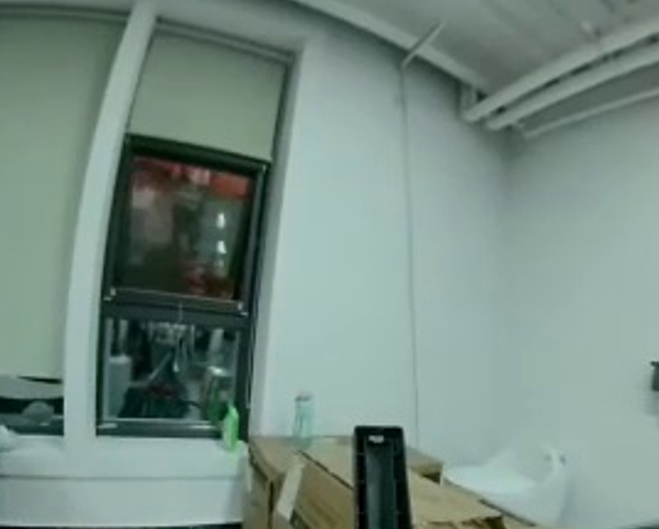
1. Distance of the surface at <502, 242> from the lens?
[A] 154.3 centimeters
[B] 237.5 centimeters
B
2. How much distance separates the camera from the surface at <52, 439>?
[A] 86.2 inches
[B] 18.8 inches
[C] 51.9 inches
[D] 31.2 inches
C
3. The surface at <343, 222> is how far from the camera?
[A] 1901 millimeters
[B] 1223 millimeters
A
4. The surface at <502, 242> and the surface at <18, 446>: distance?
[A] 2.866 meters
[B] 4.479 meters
A
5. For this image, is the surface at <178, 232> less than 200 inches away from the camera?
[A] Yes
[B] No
A
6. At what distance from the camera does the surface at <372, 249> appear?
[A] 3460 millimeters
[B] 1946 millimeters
B
